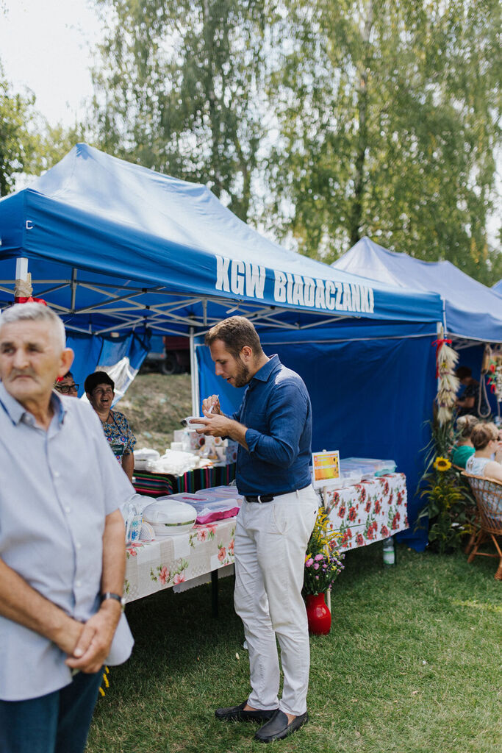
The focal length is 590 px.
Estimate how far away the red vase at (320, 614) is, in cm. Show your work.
Endpoints: (318, 593), (324, 635)
Actual span: about 25.6 cm
Span in pixels = sqrt((324 - 318)^2 + (635 - 593)^2) = 42 px
Distance = focal length * actual span / span in pixels = 590 * 25.6 / 42 = 359.6 cm
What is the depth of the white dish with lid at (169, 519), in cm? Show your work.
Endpoints: (142, 517), (196, 517)
Actual span: about 27.8 cm
Span in pixels = 196 - 142 = 54 px
Distance = focal length * actual span / span in pixels = 590 * 27.8 / 54 = 303.7 cm
